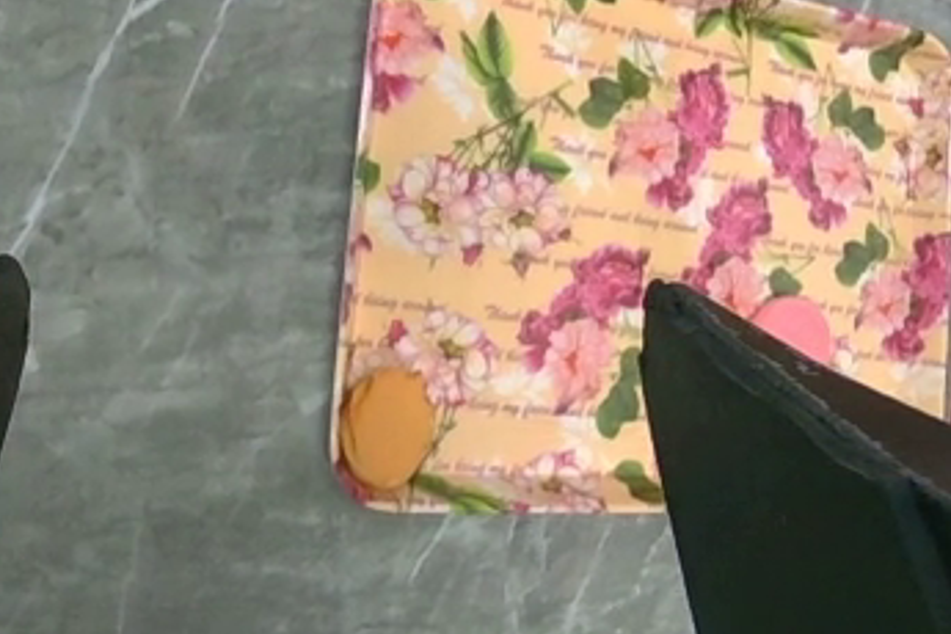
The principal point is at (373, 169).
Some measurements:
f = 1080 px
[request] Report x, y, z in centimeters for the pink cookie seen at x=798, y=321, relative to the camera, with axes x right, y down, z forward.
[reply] (18.0, 6.4, 45.6)
